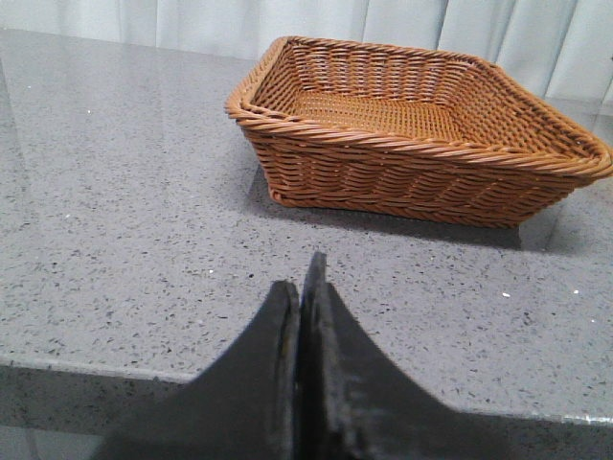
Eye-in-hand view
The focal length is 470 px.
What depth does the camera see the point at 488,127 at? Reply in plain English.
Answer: I'd estimate 44 centimeters.
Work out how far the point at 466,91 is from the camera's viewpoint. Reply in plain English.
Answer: Depth: 53 centimeters.
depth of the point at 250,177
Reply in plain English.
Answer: Depth: 35 centimeters.
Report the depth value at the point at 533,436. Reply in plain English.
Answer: I'd estimate 19 centimeters.
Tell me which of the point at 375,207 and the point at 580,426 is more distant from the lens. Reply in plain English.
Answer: My answer is the point at 375,207.
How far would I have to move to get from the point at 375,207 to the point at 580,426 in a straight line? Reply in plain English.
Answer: 16 centimeters
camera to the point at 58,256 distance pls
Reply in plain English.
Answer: Approximately 24 centimeters.
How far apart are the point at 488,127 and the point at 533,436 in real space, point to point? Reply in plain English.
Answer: 31 centimeters or so.
